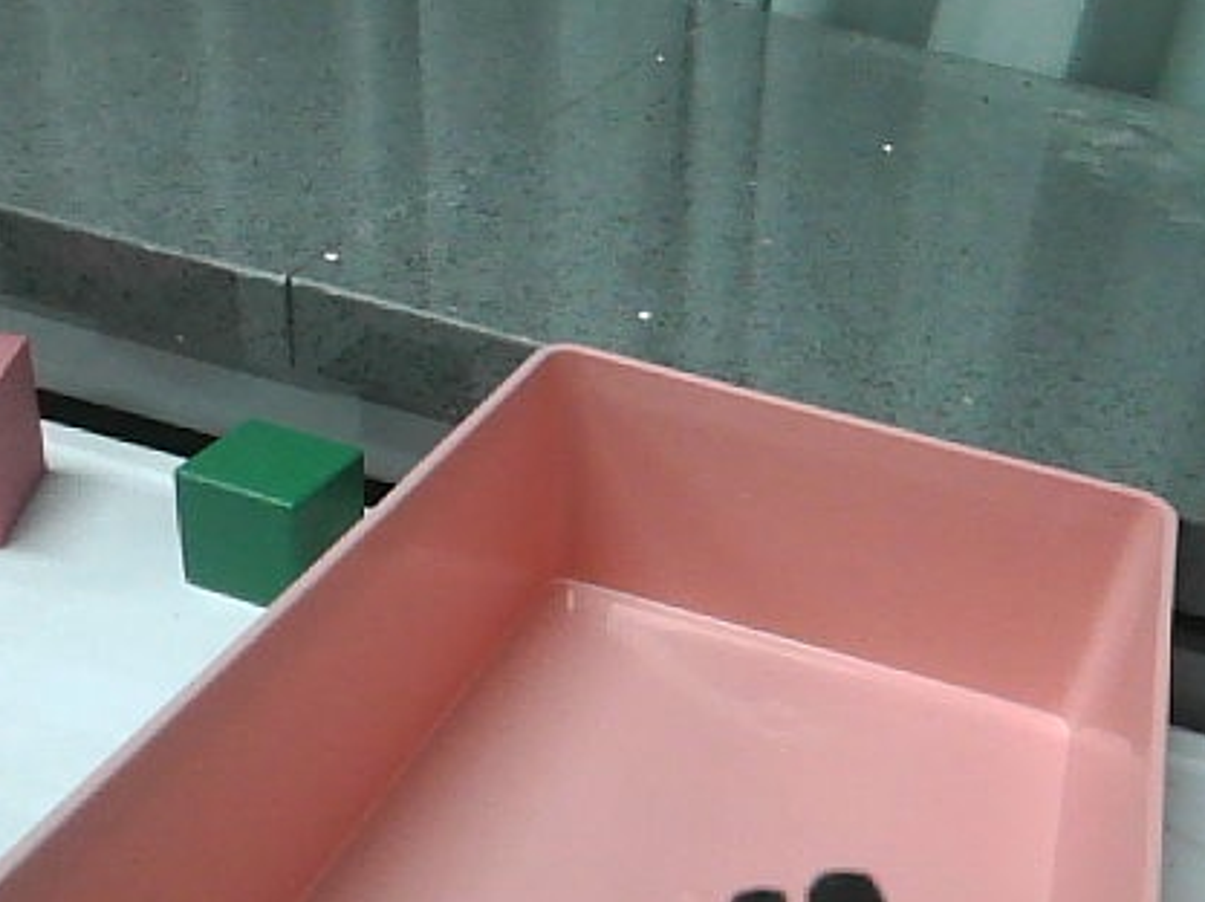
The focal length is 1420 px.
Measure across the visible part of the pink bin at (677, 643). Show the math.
Real size ≈ 25.2 cm
Edges: (52, 816), (1158, 864)
Size in pixels = √((1158 - 52)² + (864 - 816)²) = 1107 px
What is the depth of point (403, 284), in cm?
56.3
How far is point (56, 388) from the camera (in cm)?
61.0
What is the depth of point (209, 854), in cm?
36.2
